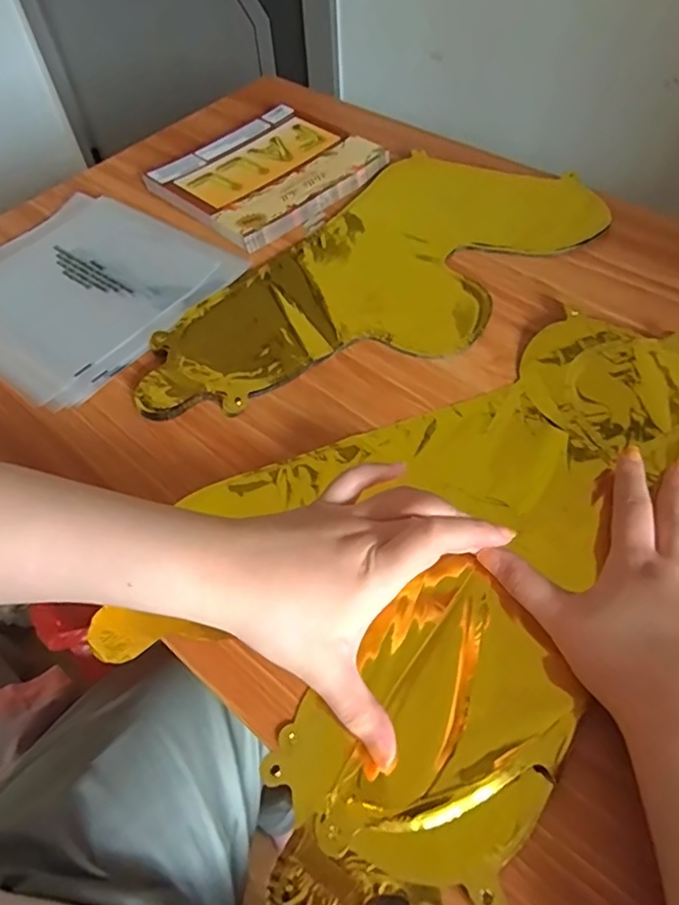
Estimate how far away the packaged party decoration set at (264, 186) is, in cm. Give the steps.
Endpoints: (143, 179), (388, 152)
Real size: about 24.9 cm
Size in the image = sqrt((388 - 143)^2 + (179 - 152)^2) = 246 px
Focal length: about 590 px
Depth = focal length * real size / size in the image = 590 * 24.9 / 246 = 59.7 cm
